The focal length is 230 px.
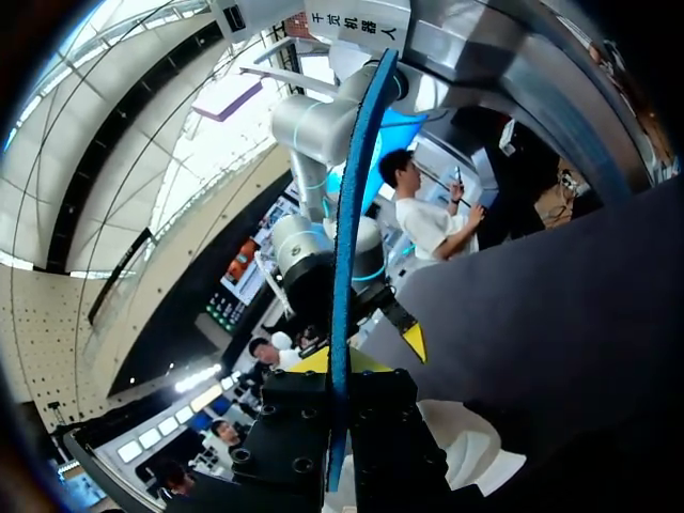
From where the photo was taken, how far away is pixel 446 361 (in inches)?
13.39

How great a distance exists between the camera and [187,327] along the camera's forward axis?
489.1cm

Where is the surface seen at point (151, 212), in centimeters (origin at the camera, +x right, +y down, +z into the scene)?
(-421.3, -110.7, 365.6)

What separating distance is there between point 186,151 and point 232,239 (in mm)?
2755

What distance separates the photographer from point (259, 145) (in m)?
4.829

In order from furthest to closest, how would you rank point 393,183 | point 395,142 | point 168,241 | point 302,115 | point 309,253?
point 168,241 > point 395,142 > point 393,183 > point 302,115 > point 309,253

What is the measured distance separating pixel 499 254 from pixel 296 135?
47.2 centimetres

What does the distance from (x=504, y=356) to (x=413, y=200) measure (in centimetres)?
109.2

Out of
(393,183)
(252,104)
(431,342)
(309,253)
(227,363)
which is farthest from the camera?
(227,363)

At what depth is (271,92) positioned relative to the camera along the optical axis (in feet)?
11.934

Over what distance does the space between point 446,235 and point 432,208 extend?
0.190 metres

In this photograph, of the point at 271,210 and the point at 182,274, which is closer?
the point at 182,274

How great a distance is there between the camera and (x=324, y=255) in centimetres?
26.0

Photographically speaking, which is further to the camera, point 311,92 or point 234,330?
point 234,330

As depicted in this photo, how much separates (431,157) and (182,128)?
14.105ft

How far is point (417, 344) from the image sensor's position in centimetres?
19.7

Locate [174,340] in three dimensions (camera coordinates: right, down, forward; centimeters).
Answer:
(-448.8, 213.9, 467.2)

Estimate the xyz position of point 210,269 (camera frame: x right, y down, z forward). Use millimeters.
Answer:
(-3457, 217, 5323)

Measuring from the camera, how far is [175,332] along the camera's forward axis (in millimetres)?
4738

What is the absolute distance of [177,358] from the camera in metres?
4.564

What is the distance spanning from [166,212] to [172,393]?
4624 millimetres

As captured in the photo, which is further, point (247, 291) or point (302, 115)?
point (247, 291)

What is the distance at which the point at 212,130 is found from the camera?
3.551 m
